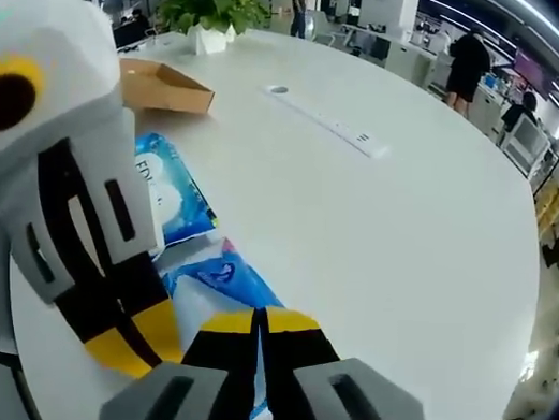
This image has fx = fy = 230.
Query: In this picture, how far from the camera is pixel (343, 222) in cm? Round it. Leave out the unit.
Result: 24
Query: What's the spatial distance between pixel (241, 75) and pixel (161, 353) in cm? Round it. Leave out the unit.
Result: 57
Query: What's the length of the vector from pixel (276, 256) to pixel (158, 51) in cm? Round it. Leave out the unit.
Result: 111
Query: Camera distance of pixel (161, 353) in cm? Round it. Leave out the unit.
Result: 8
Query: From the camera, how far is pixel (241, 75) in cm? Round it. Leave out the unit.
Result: 49
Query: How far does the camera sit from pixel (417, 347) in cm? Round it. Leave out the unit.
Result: 16
